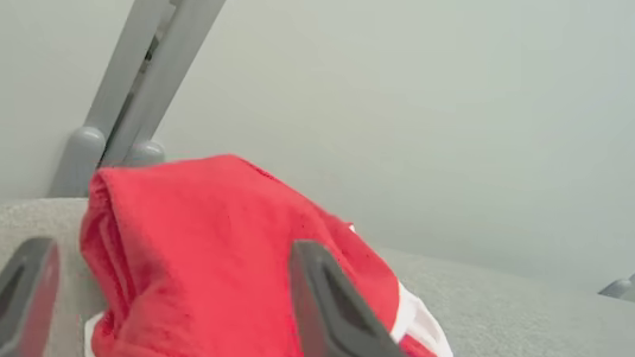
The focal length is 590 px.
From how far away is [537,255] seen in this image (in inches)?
40.42

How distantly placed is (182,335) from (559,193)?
2.794 ft

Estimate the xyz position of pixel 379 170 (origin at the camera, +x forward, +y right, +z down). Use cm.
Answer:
(76.4, 7.1, -0.9)

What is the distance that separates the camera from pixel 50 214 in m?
0.305

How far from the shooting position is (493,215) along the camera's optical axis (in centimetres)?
91.2

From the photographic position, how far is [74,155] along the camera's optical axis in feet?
1.847

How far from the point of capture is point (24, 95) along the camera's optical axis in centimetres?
51.5

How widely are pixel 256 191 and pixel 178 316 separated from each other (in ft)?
0.261

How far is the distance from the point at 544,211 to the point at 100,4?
711mm

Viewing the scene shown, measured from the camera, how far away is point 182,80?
575 millimetres

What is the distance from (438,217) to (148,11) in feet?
1.677

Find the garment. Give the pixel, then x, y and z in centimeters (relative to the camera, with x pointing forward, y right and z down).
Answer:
(211,330), at (17.6, -3.1, 4.7)

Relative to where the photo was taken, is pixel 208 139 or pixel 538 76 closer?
pixel 208 139

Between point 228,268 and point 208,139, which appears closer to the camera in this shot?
point 228,268

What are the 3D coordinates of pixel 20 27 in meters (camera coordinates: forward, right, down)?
(0.475, -0.257, -0.137)

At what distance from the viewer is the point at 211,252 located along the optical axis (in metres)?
0.204

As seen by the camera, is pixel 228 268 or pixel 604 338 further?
pixel 604 338

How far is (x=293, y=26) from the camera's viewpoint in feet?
1.934
